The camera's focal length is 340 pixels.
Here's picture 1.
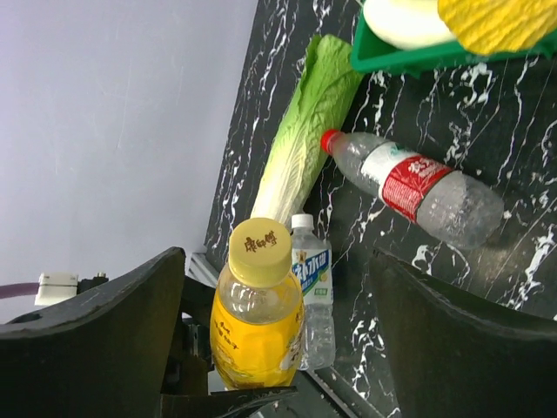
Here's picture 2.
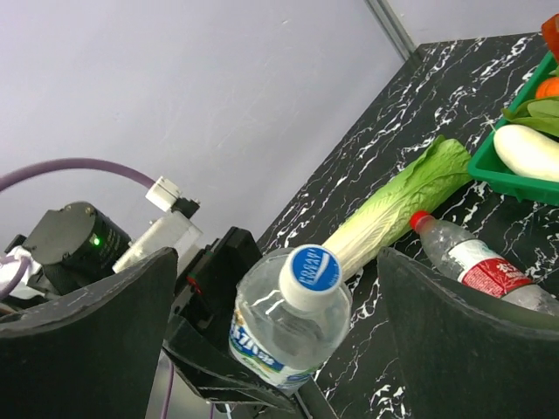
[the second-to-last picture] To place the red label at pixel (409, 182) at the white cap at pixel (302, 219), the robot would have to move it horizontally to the left in the image.
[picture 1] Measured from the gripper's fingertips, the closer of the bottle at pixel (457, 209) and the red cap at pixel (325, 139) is the bottle.
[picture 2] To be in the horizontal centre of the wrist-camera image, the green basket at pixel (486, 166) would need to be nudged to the left.
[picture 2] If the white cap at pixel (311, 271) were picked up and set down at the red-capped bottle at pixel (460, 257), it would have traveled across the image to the right.
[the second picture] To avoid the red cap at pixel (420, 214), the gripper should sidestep left.
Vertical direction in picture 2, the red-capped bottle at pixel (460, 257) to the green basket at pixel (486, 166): up.
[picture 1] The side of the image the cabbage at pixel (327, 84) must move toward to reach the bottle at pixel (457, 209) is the right.
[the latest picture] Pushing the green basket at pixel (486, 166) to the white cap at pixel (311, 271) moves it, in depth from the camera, closer
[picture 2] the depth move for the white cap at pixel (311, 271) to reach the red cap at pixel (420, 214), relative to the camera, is farther
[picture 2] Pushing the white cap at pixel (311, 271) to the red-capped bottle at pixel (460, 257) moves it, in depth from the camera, farther
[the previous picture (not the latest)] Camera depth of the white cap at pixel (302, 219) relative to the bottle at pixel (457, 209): farther.
